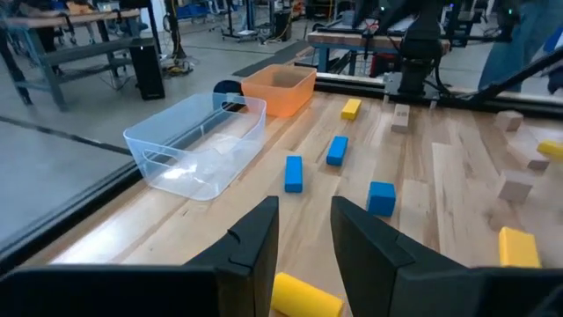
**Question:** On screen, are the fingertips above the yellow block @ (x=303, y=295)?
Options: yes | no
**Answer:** yes

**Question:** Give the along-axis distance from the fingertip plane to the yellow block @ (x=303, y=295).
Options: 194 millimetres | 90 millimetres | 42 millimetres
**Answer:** 90 millimetres

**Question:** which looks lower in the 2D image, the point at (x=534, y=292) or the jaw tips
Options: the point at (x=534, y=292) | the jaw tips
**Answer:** the point at (x=534, y=292)

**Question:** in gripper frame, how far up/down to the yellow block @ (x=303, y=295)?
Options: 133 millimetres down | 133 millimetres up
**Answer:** 133 millimetres down

